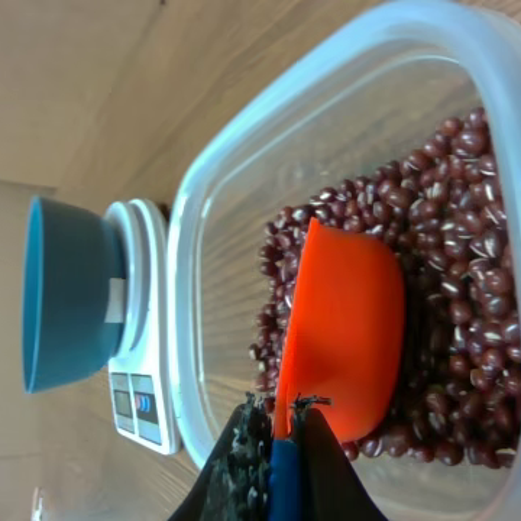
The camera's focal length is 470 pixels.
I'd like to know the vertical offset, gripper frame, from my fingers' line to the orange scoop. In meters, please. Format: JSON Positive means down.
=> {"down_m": -0.003}
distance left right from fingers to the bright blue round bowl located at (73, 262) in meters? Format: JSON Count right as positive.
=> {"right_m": -0.164}
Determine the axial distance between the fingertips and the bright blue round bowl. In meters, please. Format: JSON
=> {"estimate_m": 0.241}
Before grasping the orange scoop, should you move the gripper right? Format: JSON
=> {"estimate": true}
